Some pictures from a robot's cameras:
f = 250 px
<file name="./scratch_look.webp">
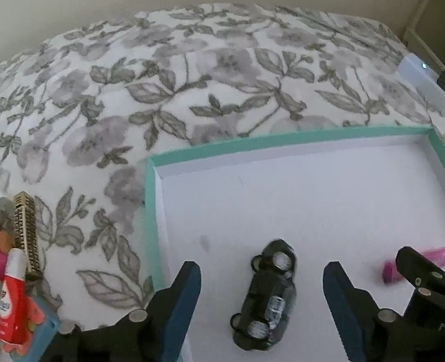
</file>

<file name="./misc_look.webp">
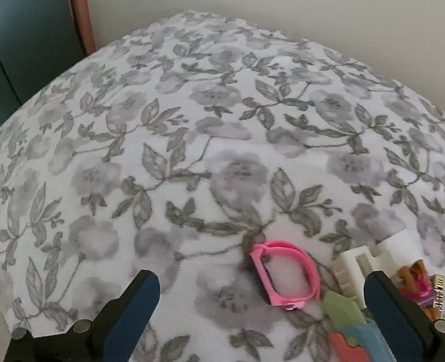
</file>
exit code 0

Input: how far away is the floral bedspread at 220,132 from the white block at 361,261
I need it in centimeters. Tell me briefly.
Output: I get 21.0 cm.
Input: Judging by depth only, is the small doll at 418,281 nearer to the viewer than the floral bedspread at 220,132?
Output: Yes.
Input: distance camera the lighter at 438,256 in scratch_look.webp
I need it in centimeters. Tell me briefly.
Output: The depth is 15.4 cm.
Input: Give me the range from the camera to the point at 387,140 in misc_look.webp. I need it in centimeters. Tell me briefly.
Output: Close to 29.0 cm.
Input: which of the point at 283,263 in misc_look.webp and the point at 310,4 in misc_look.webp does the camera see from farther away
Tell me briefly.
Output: The point at 310,4 in misc_look.webp is further.
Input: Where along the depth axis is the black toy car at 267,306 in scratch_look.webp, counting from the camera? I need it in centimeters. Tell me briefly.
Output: Estimated at 13.2 cm.
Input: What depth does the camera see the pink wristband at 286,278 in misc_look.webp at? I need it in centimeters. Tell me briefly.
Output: Around 20.2 cm.
